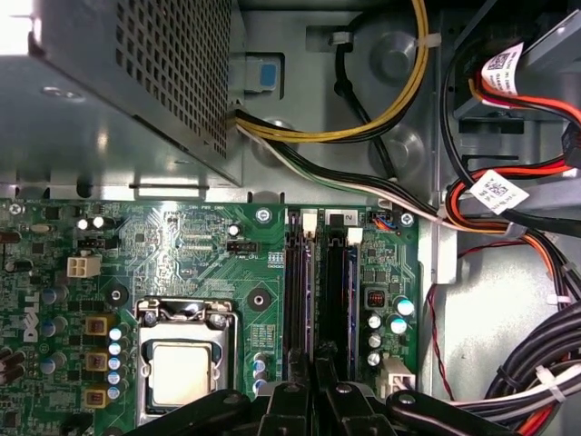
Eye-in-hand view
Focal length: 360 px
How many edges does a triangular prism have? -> A triangular prism has nine edges.
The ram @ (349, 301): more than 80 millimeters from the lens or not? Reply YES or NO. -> YES.
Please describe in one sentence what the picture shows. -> The picture shows the interior of a computer case, with a green circuit board, a metal power supply housing and bundles of coloured cables, while a black gripper reaches in from the bottom edge.
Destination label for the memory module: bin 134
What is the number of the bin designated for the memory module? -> The memory module is designated for bin 134.
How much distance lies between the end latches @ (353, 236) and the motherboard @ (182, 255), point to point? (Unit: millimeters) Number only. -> 88
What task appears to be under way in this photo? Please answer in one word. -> Assembly
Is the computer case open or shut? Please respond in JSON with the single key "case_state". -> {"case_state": "open"}
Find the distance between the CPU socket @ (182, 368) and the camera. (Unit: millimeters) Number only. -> 180
